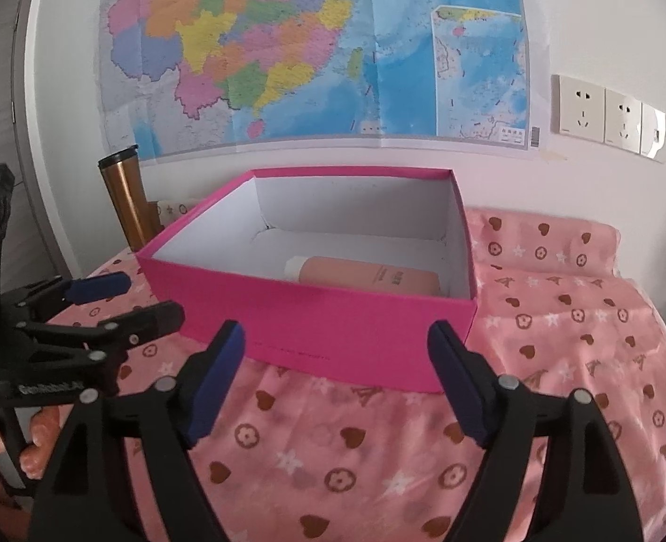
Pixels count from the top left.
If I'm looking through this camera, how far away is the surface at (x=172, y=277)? Measured from the camera, the surface at (x=172, y=277) is 8.8 inches away.
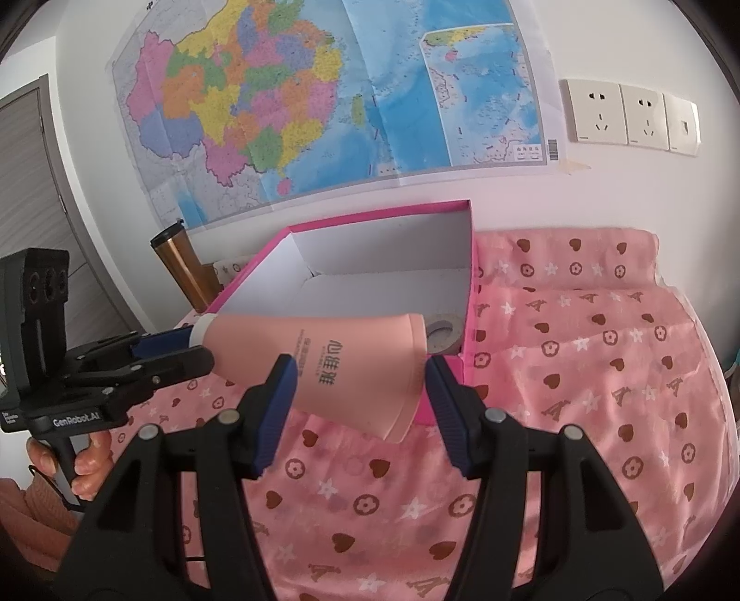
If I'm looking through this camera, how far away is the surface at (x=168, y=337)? Measured from the camera, the surface at (x=168, y=337) is 7.1 inches away.
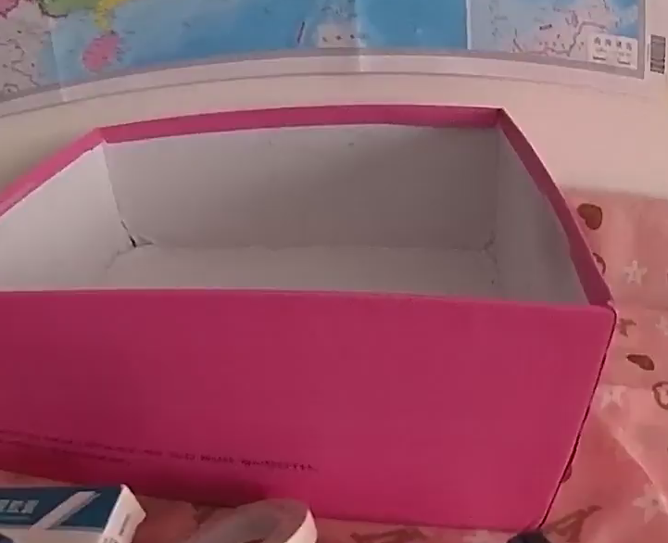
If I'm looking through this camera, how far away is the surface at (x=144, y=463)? Measured from the camera, the surface at (x=144, y=463) is 8.4 inches away.
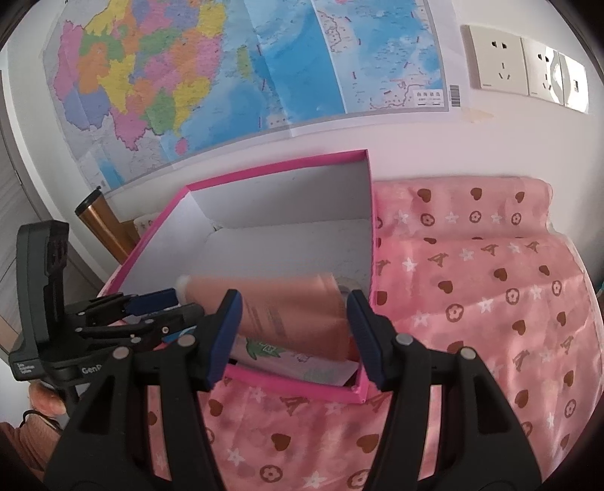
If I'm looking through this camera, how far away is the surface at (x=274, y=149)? Measured from the camera, the surface at (x=274, y=149) is 12.4 inches away.
